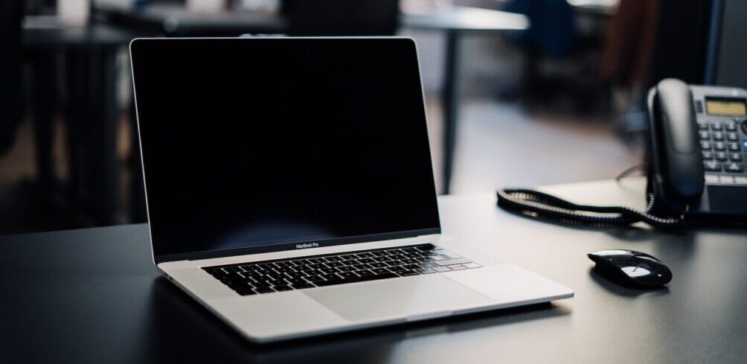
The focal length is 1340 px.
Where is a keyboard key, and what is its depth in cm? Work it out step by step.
Location: (357, 280)
Edges: (317, 284), (399, 276)
Size in the image = √((399 − 317)² + (284 − 276)²) = 82 px
True size ≈ 8.0 cm
Depth = focal length × true size ÷ size in the image = 1340 × 8.0 ÷ 82 = 130.7 cm
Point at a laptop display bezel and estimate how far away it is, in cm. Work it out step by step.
Location: (284, 245)
Edges: (145, 193), (431, 160)
Size in the image = √((431 − 145)² + (193 − 160)²) = 288 px
True size ≈ 29.4 cm
Depth = focal length × true size ÷ size in the image = 1340 × 29.4 ÷ 288 = 136.8 cm
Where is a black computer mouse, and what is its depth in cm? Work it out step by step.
Location: (631, 268)
Edges: (588, 257), (671, 278)
Size in the image = √((671 − 588)² + (278 − 257)²) = 86 px
True size ≈ 8.5 cm
Depth = focal length × true size ÷ size in the image = 1340 × 8.5 ÷ 86 = 132.4 cm
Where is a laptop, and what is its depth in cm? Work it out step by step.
Location: (303, 187)
Edges: (133, 73), (566, 298)
Size in the image = √((566 − 133)² + (298 − 73)²) = 488 px
True size ≈ 50.0 cm
Depth = focal length × true size ÷ size in the image = 1340 × 50.0 ÷ 488 = 137.3 cm
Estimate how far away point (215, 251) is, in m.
1.341
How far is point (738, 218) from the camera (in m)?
1.625
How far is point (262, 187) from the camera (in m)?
1.387
